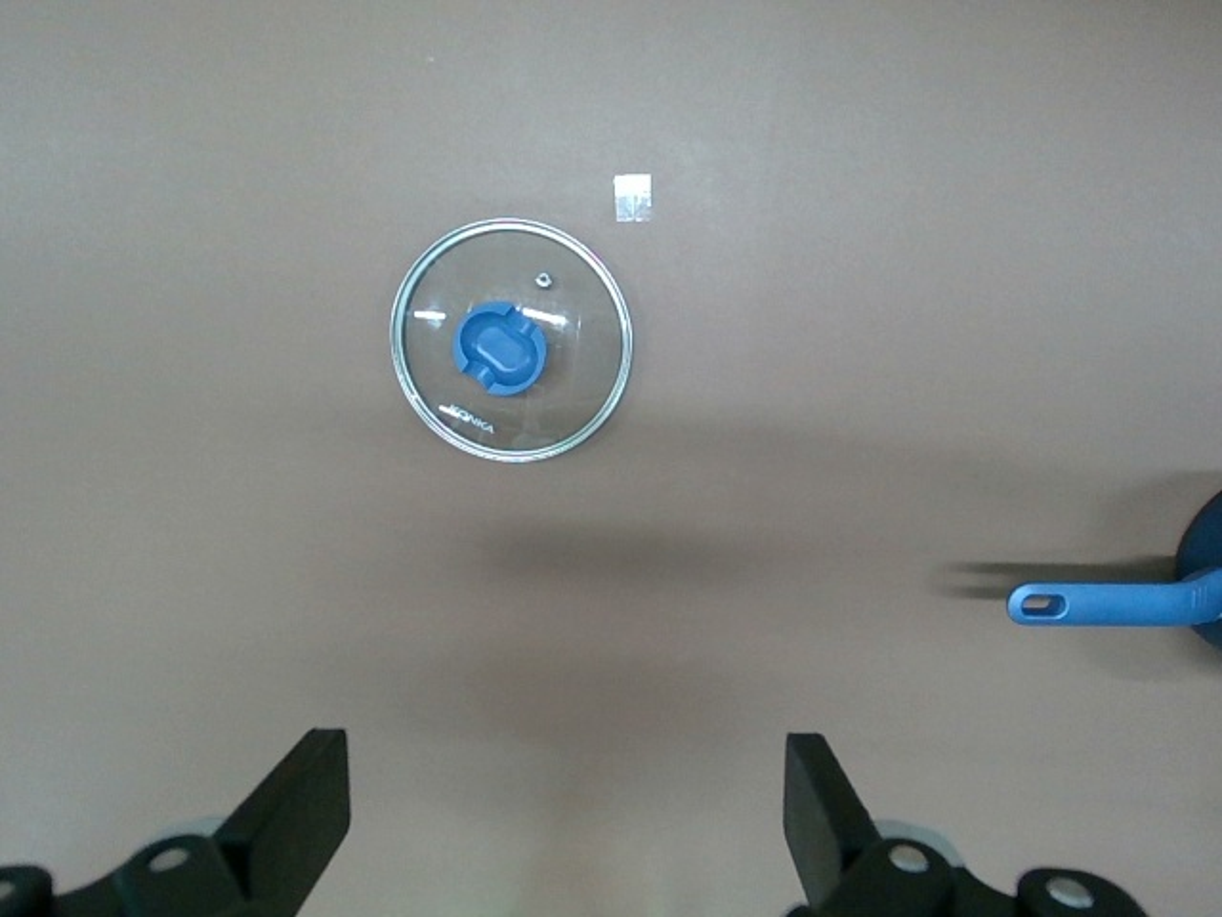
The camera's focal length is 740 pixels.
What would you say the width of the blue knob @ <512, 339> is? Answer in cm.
Approx. 6.2 cm

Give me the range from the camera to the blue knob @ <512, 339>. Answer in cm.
Approx. 48.1 cm

